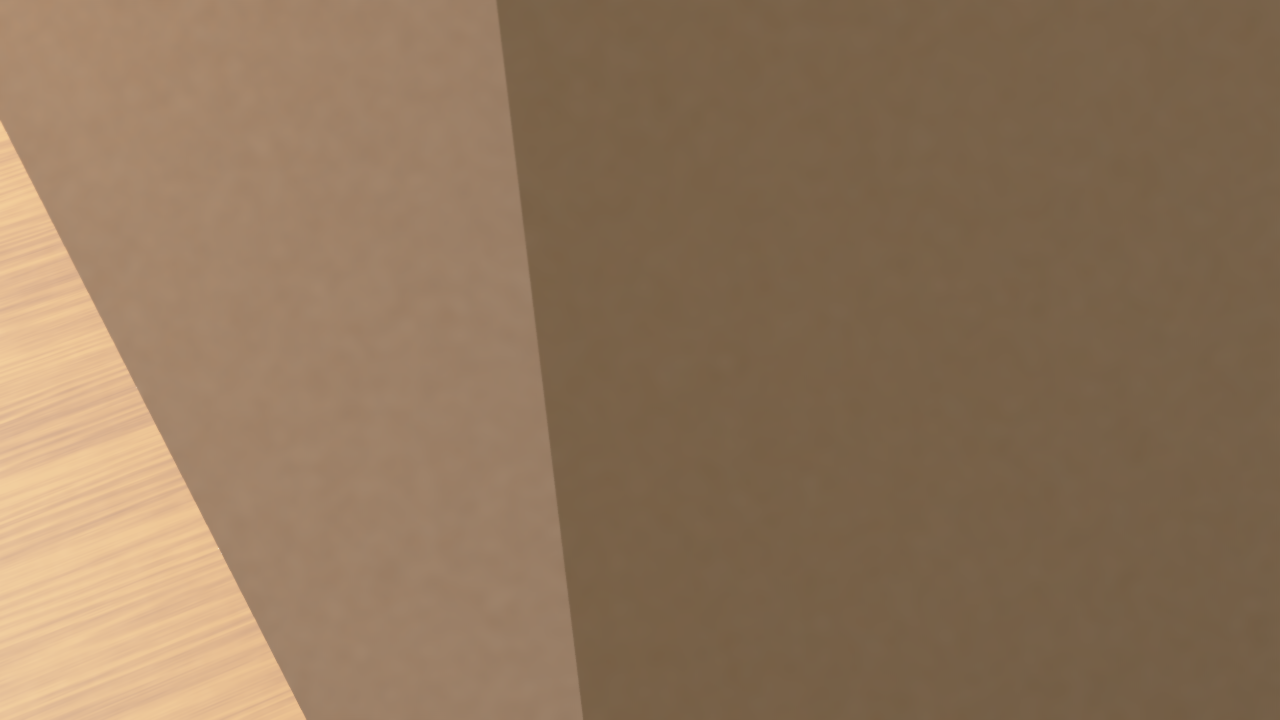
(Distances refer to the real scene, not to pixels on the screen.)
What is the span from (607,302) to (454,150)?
0.017 meters

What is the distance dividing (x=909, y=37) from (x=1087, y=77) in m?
0.017

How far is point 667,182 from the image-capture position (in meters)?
0.185

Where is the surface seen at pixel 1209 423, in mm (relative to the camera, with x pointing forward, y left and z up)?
(220, -48, -5)

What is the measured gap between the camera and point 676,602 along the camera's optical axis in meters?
0.205

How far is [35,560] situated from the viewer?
0.389 metres

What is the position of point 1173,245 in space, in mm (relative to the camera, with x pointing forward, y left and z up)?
(208, -43, 9)

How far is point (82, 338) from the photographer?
441 mm

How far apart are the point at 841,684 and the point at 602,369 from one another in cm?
4.2

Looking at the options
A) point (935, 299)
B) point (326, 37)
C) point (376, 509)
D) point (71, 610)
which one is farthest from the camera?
point (71, 610)

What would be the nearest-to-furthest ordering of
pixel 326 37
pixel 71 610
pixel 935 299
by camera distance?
pixel 935 299, pixel 326 37, pixel 71 610

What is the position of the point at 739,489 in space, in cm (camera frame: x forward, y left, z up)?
(20.2, -0.8, -1.0)

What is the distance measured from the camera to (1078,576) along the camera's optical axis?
22.2cm

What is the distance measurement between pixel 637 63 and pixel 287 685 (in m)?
0.198

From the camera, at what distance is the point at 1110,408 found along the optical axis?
214 millimetres

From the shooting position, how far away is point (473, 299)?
201 millimetres

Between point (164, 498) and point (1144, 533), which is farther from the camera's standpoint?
point (164, 498)

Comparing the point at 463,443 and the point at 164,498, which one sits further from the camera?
the point at 164,498

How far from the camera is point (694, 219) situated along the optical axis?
0.188m

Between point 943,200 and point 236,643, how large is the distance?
0.197 m

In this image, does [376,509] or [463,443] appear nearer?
[463,443]

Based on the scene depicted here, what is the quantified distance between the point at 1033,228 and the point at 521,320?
0.042 meters

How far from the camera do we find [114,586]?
1.252 feet
